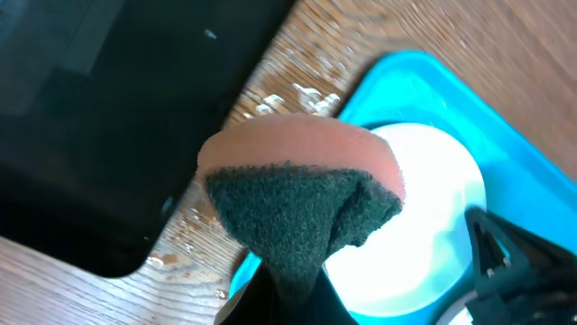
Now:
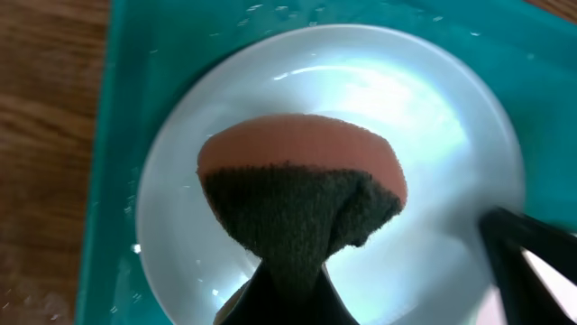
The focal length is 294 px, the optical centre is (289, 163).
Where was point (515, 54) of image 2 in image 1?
[522, 171]
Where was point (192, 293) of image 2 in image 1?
hidden
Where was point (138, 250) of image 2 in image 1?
hidden
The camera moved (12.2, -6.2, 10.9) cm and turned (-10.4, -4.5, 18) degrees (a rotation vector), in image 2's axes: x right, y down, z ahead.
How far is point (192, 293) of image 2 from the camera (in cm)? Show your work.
In image 1: hidden, so can't triangulate
Estimated depth ≈ 17.1 cm
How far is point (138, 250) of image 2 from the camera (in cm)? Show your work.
In image 1: hidden, so can't triangulate
Estimated depth ≈ 16.7 cm
